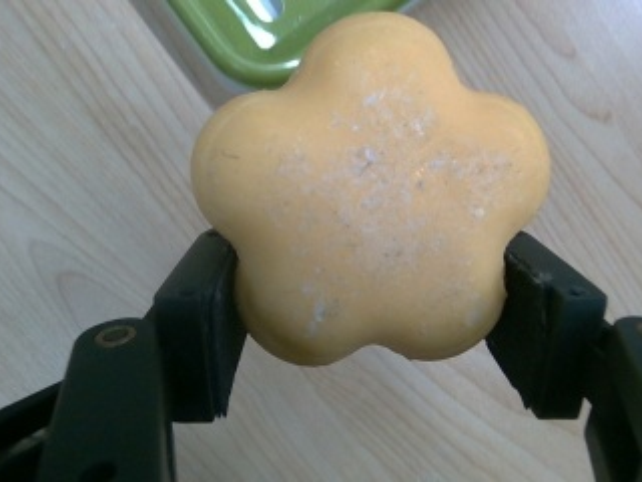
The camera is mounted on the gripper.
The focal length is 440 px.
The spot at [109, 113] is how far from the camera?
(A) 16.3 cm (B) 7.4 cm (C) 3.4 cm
(A)
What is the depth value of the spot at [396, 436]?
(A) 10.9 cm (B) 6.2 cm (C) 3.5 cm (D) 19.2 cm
(D)
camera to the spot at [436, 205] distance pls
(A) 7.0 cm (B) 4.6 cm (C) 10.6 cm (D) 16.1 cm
(A)
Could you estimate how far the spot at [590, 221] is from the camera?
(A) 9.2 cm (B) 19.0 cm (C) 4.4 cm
(B)
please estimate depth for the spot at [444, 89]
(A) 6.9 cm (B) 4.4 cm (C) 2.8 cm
(A)
